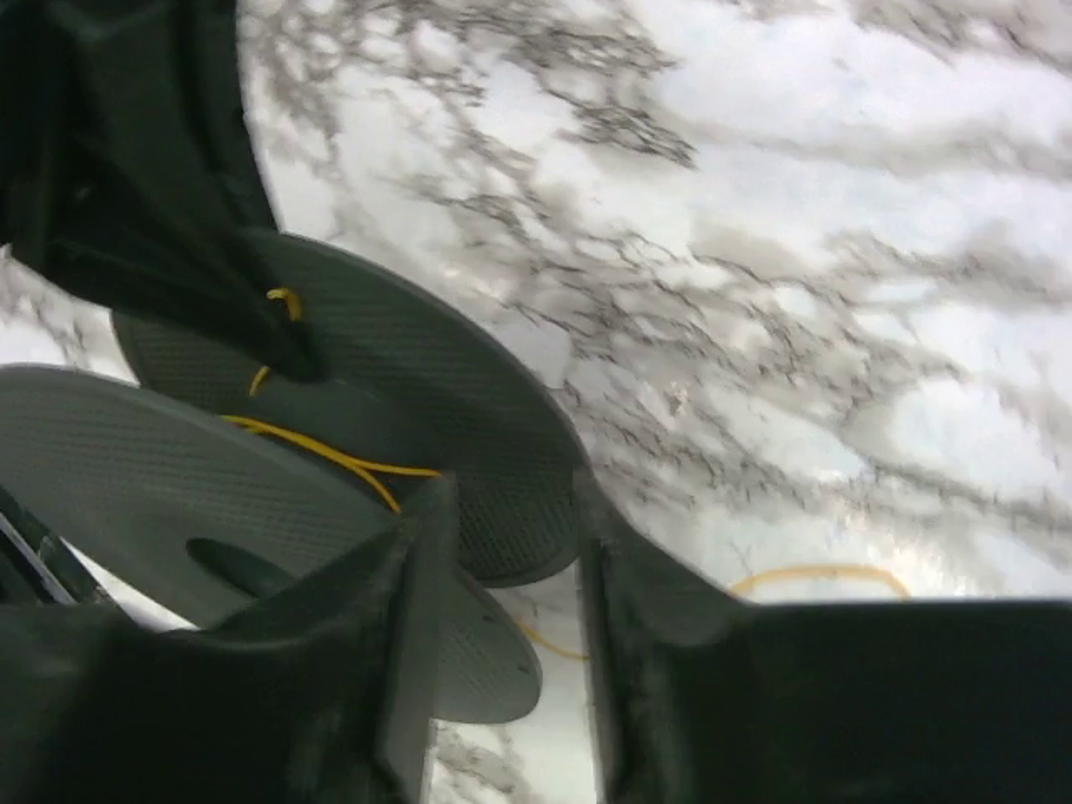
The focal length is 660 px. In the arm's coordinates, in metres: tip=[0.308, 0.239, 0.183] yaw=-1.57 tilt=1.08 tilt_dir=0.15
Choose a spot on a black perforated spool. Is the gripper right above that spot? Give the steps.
Black perforated spool: pixel (386, 335)
Where the gripper would land: (624, 512)
Gap right in the picture ≈ -0.048 m
Gap up in the picture ≈ 0.048 m
Picture right, in the arm's axes = (cos(yaw), sin(yaw)) = (cos(-1.57), sin(-1.57)) = (0.001, -1.000)
Picture up, in the arm's axes = (-sin(yaw), cos(yaw)) = (1.000, 0.001)
Move = gap right × picture right + gap up × picture up = -0.048 × (0.001, -1.000) + 0.048 × (1.000, 0.001) = (0.048, 0.048) m
Goal = tip + move = (0.308, 0.239) + (0.048, 0.048) = (0.356, 0.287) m
Length of the move = √(0.048² + 0.048²) = 0.068 m
Lined up (within 0.02 m)? 0.068 ≥ 0.02, so no
